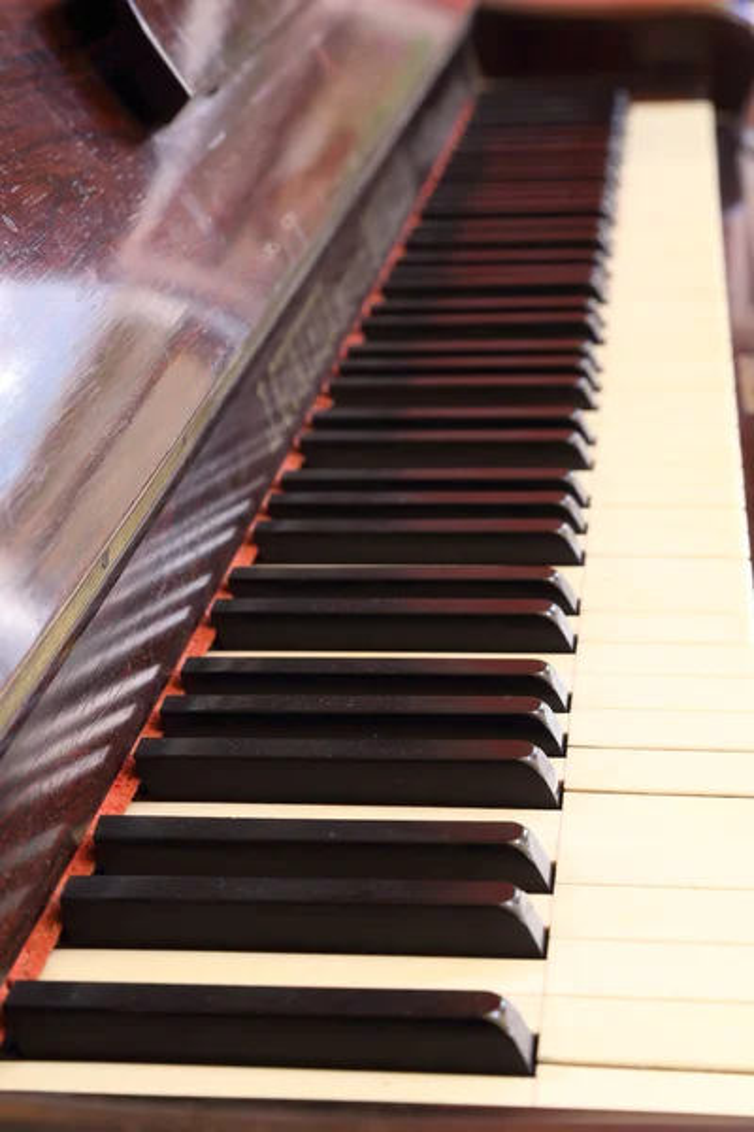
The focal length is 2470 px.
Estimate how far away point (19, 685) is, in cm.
50.9
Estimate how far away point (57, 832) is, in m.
0.542
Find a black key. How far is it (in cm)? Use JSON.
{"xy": [302, 917], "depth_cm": 52.5}
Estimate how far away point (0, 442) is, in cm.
54.8
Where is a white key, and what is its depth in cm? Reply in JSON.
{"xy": [660, 629], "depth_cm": 62.1}
